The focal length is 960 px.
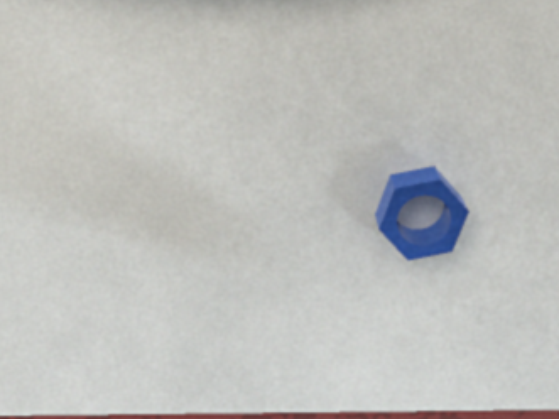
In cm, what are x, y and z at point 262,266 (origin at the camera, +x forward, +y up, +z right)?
(20.4, -1.2, -0.3)

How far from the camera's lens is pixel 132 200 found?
199 mm

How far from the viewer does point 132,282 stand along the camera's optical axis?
20.6 centimetres

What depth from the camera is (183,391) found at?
215mm

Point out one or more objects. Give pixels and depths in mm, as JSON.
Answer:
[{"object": "nut", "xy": [433, 233], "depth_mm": 197}]

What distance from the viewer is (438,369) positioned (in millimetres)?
214

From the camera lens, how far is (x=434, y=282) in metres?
0.206

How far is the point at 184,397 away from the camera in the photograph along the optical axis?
0.709 feet

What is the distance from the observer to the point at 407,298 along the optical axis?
207mm

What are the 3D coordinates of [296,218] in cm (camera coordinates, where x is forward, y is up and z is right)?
(20.0, -0.2, 0.4)

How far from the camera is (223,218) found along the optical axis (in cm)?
20.0
